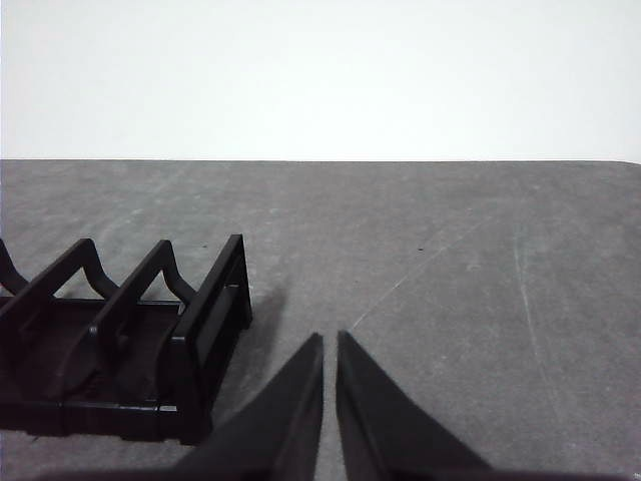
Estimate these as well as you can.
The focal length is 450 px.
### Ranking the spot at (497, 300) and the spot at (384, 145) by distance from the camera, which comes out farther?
The spot at (384, 145).

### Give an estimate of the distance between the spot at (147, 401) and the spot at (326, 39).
About 558 millimetres.

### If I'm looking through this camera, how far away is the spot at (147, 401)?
About 261 millimetres.

